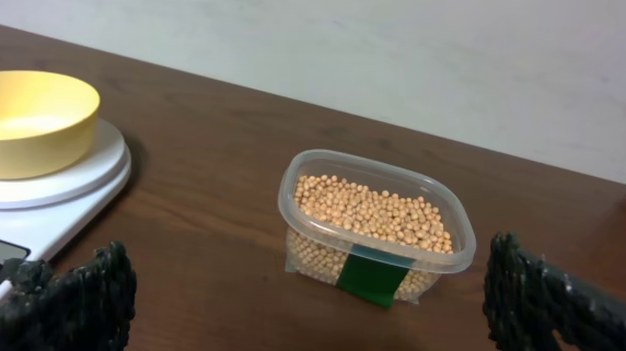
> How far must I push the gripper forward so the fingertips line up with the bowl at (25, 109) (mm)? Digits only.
240
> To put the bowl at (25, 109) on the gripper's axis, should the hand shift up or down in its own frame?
down
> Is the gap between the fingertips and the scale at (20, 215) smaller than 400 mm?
yes
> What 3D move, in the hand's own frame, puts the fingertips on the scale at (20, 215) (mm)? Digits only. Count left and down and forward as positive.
[+218, +85, +151]
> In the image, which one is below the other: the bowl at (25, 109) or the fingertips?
the fingertips
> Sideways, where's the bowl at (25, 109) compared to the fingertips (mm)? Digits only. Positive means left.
+259
